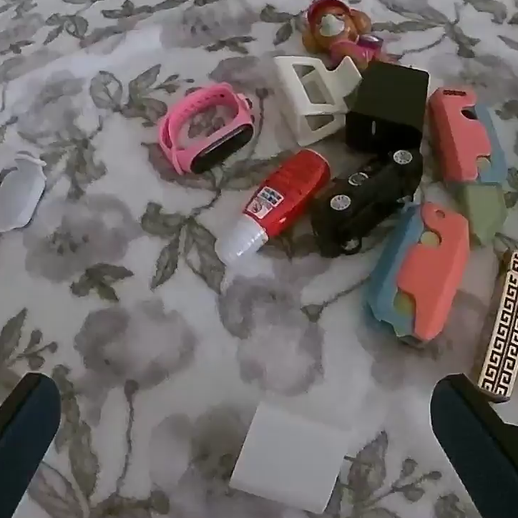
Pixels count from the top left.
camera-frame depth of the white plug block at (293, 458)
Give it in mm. 165 millimeters from the camera.
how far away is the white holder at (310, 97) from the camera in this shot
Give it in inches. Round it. It's about 9 inches away.
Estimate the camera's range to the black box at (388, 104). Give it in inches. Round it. I'd estimate 9 inches.
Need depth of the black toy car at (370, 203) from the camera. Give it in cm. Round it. 21 centimeters, roughly.
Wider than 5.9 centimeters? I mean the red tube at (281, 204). no
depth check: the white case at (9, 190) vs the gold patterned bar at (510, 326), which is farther The white case is more distant.
